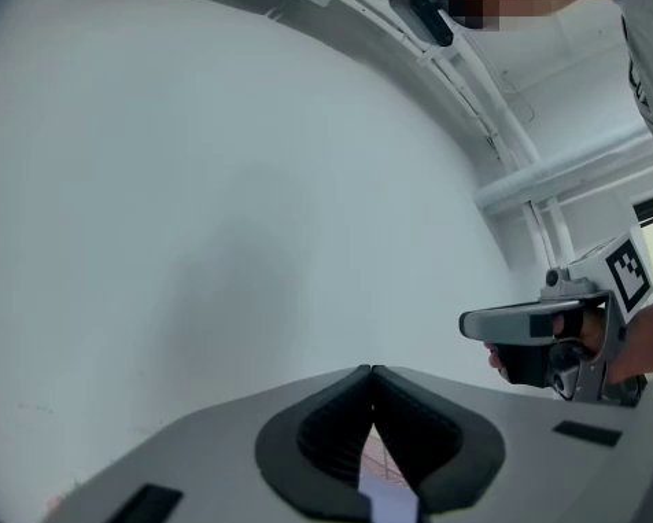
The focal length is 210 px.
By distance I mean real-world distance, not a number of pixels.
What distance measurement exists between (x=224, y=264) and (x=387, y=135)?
814 mm

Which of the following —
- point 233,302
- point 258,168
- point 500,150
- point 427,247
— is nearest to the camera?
point 233,302

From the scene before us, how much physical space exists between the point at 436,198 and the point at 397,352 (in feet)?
2.385

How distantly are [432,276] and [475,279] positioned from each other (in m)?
0.401

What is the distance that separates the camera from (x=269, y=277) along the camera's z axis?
16.49 inches

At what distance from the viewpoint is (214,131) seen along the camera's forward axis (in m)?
0.428

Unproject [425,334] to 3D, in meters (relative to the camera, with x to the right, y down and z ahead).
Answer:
(0.317, 0.240, 0.598)

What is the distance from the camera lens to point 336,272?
0.499m

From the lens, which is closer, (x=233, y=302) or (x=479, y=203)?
(x=233, y=302)

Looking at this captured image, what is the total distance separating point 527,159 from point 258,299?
1.650 m

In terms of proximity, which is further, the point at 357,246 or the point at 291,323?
the point at 357,246

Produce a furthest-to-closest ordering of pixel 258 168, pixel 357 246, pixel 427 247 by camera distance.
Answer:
pixel 427 247, pixel 357 246, pixel 258 168

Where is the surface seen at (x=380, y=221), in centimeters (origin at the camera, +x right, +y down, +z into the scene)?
(16.6, -12.5, 62.1)

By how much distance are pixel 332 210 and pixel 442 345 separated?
23.13 inches

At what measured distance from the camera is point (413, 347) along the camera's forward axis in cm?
55.6

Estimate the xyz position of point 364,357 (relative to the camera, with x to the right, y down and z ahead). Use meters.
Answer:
(0.086, 0.236, 0.471)

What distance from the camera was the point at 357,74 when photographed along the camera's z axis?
83.0 cm

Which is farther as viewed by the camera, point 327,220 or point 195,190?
point 327,220

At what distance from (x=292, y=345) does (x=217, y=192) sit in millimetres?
343

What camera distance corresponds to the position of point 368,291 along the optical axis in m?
0.530

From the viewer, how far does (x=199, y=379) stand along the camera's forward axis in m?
0.307

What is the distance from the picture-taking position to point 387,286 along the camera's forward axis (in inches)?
22.35

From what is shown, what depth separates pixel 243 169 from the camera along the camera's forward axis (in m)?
0.445
